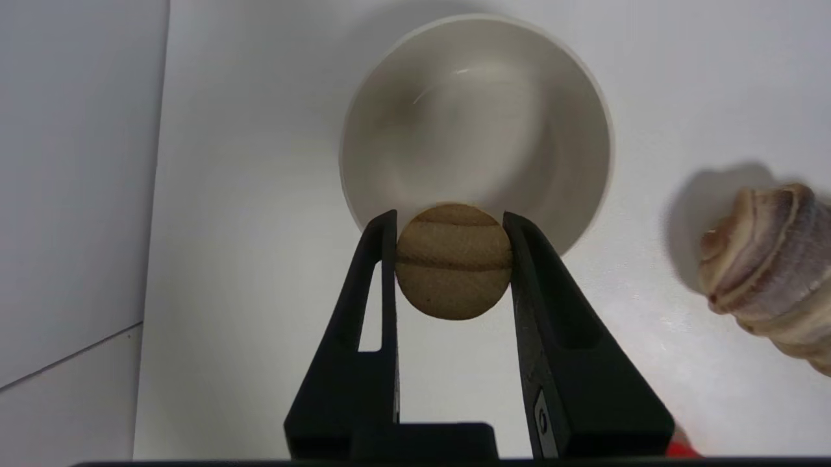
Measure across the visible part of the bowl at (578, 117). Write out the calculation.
Physical span ~ 11.2 cm
Opposite edges: (345, 112), (613, 145)
Span in the image = sqrt((613 - 345)**2 + (145 - 112)**2) = 270 px
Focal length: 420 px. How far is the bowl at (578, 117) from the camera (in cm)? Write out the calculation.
Distance = focal length * physical span / span in the image = 420 * 11.2 / 270 = 17.4 cm
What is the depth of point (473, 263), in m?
0.112
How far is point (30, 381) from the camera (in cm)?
22.2
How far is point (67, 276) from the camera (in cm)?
22.8
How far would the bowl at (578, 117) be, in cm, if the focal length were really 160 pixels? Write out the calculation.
Distance = focal length * physical span / span in the image = 160 * 11.2 / 270 = 6.6 cm
